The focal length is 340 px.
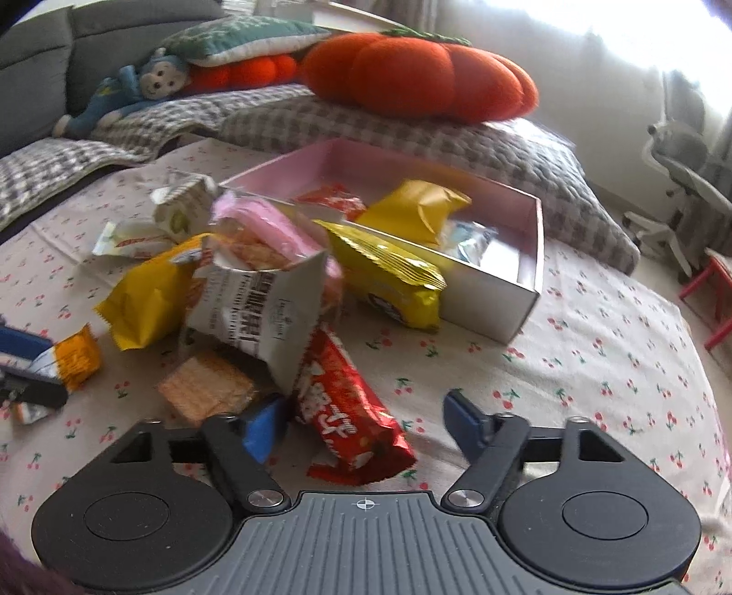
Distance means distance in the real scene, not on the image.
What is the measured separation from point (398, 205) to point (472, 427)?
0.658 feet

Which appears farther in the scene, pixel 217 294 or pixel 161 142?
pixel 161 142

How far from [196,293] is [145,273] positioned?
0.050 m

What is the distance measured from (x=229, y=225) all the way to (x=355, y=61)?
1.118ft

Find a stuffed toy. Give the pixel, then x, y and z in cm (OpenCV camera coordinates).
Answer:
[137, 86], at (-47.6, -47.6, 46.7)

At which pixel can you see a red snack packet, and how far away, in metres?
(350,411), 0.116 metres

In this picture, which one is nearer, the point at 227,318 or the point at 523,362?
the point at 227,318

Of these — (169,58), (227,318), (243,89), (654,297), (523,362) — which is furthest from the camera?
(243,89)

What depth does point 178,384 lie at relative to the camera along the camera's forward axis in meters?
0.137

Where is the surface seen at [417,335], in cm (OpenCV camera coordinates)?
(3.1, 1.2, 20.9)

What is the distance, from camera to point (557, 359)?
207mm

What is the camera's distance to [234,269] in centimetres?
15.1

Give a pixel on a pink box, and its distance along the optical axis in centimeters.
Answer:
(536, 256), 22.6 centimeters

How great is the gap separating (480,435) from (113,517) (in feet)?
0.314

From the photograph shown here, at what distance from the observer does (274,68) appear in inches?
25.31

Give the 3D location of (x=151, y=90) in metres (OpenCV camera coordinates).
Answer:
(-0.444, -0.463, 0.482)

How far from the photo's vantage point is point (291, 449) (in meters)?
0.146

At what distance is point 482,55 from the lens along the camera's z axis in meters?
0.342

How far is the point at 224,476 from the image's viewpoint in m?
0.064

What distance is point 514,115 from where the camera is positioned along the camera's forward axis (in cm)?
40.7
